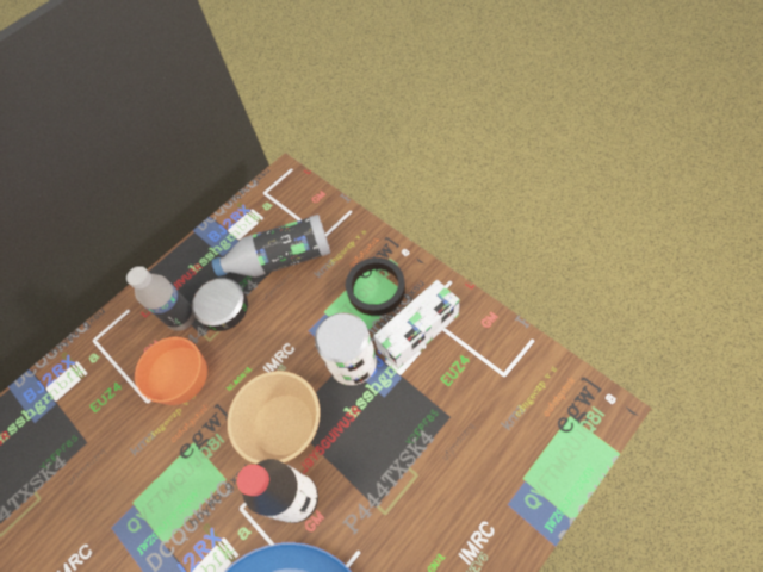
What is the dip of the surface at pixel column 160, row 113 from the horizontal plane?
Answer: 90 deg
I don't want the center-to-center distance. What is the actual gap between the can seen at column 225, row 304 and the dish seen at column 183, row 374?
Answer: 1.4 in
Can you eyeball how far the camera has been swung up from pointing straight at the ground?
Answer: 28 deg
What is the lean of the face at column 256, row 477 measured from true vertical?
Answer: 89 deg
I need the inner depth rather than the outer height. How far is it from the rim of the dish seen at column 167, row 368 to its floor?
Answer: 1.1 in
